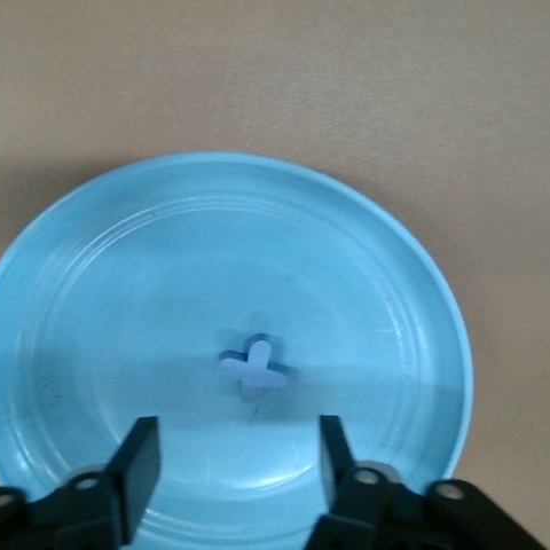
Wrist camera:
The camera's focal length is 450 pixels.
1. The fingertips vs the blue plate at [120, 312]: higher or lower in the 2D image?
lower
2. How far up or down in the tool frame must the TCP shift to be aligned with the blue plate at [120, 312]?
up by 4.3 cm
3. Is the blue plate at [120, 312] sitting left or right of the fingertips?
left
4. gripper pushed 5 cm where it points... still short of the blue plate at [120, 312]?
no
